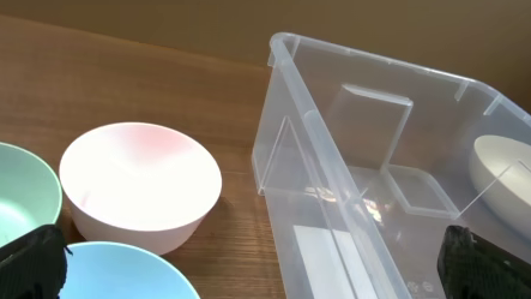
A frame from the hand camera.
### For someone behind the camera facing the same way, is the container near <399, 154> on their left-hand side?
[A] no [B] yes
A

### Is a left pan the correct fix for the container near <399, 154> being off-centre?
[A] yes [B] no
B

